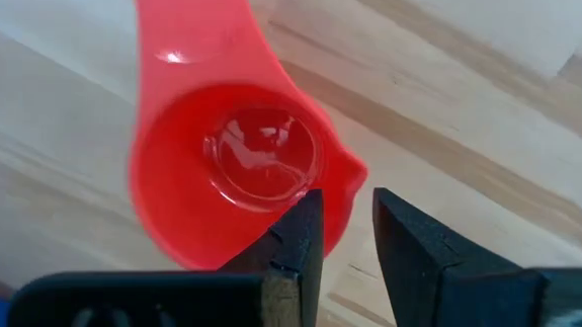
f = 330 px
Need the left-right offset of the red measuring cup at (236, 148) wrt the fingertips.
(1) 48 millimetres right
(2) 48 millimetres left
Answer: 2
